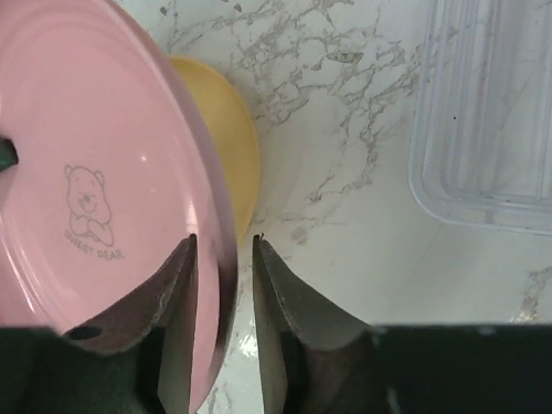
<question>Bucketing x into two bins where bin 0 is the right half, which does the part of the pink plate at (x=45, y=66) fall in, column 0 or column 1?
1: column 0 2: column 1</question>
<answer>2</answer>
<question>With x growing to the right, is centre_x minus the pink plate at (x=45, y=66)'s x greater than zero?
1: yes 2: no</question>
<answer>1</answer>
